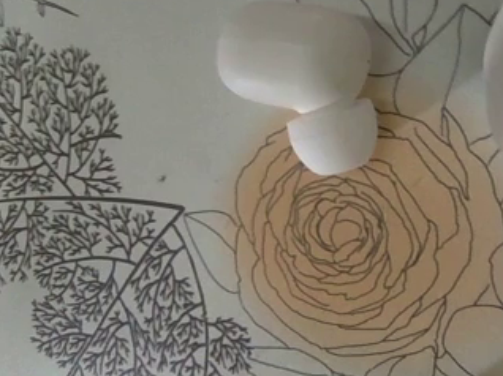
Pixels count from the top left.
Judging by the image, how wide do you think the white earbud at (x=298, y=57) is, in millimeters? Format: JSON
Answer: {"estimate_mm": 18}
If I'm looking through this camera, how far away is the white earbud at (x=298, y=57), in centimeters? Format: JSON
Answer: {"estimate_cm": 8.3}
